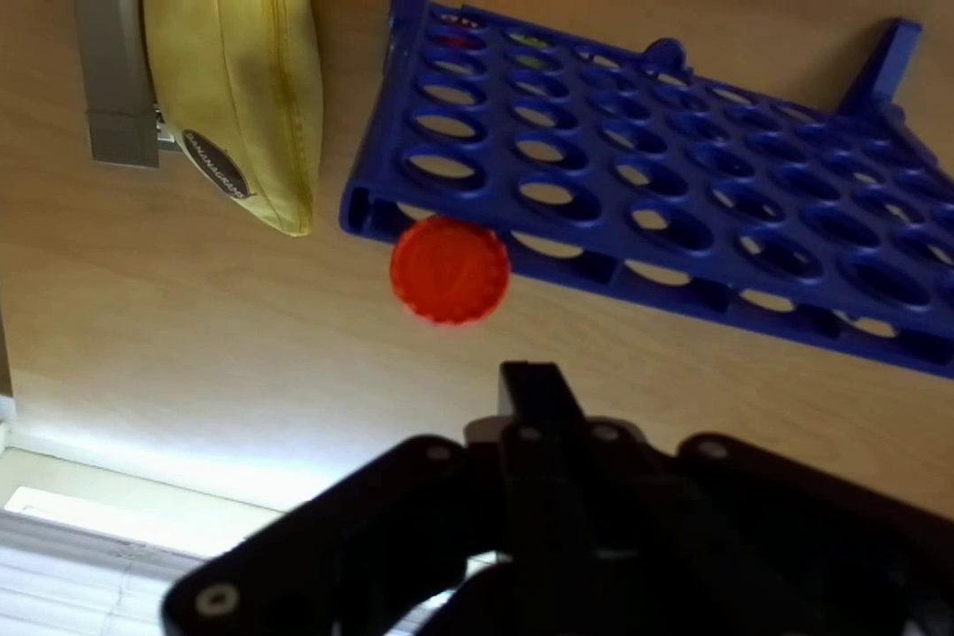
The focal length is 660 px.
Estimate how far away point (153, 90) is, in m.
0.388
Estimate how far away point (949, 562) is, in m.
0.092
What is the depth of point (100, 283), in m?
0.522
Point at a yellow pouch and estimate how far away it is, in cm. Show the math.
Pixel: (234, 56)
Opposite edges: (164, 118), (322, 118)
Apparent span = 322 − 164 = 158 px
Actual span ≈ 9.3 cm
Depth = focal length × actual span / apparent span = 660 × 9.3 / 158 = 38.8 cm
